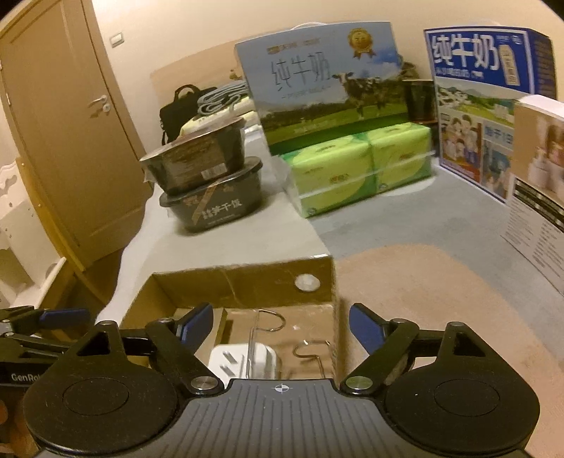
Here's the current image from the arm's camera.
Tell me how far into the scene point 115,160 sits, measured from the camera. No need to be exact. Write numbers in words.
fifty-four inches

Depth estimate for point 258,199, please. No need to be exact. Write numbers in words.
nineteen inches

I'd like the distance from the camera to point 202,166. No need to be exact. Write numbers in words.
seventeen inches

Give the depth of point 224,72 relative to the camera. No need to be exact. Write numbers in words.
forty-seven inches

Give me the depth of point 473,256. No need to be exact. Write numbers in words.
ten inches

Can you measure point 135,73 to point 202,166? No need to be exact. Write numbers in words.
fifty-two inches

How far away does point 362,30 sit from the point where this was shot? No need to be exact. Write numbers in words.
twelve inches

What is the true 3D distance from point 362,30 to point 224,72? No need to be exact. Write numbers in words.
forty-five inches

